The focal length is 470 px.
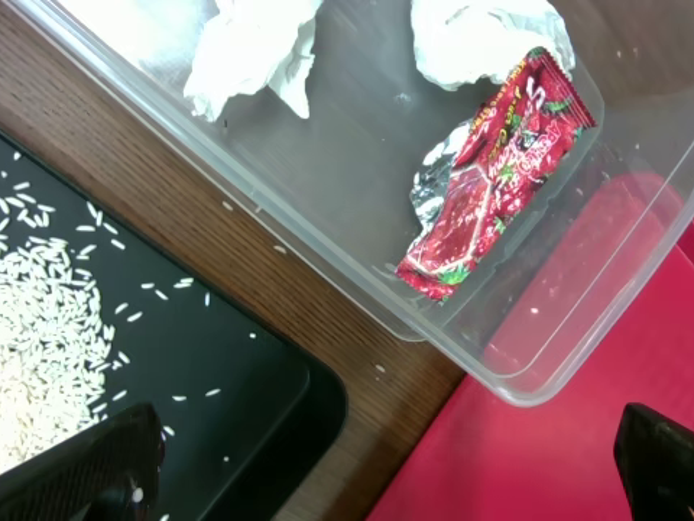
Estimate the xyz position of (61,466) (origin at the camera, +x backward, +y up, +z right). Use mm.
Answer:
(-72, -30, -41)

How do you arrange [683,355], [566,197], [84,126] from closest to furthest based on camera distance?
[84,126] → [566,197] → [683,355]

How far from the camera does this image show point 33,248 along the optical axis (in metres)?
0.210

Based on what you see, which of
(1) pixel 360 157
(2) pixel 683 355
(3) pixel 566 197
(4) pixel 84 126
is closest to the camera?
(4) pixel 84 126

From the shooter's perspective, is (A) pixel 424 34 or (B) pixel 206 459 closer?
(A) pixel 424 34

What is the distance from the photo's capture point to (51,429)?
22.2 cm

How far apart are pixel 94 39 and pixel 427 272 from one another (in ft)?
0.590

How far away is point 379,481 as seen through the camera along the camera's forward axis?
0.276 m

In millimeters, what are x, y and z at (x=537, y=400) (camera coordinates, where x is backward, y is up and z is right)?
(-165, -51, 70)

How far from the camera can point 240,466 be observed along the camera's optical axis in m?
0.249

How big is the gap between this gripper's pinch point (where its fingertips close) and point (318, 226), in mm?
155

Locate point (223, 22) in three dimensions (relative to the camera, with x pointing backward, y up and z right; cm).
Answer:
(-19.9, 9.9, -5.1)

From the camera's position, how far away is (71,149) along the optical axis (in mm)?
210

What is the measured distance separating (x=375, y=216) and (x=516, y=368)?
10.9 cm

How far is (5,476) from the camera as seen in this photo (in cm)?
6.9

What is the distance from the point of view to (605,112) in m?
0.259

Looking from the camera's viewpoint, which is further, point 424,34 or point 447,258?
point 447,258

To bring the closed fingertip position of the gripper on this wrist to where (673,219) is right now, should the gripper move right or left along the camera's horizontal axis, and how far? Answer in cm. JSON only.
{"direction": "right", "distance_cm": 12.1}

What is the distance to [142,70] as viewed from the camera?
0.688 ft

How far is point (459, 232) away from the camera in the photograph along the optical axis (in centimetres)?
24.1

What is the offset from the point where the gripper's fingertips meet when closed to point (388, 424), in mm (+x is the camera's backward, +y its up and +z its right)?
(-177, -62, 16)

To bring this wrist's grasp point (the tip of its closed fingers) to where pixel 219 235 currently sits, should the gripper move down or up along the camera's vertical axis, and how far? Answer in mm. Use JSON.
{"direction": "up", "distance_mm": 46}

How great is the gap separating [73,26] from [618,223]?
24.3cm

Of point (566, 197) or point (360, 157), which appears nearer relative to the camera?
point (360, 157)

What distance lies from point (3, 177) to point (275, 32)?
0.126 metres

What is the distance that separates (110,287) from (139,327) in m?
0.022

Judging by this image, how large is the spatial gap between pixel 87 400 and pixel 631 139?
29.7 cm
